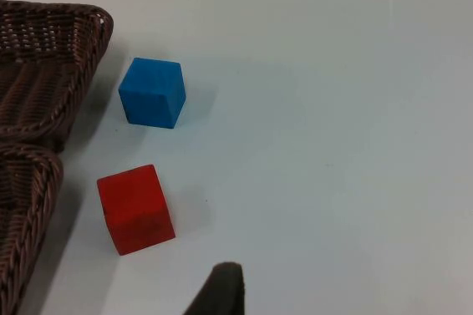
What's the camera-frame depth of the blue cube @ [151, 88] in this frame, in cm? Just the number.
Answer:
49.3
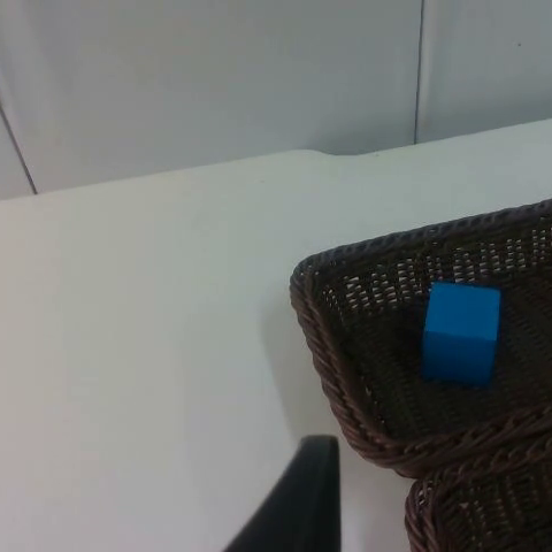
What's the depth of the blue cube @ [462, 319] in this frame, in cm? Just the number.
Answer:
48.0
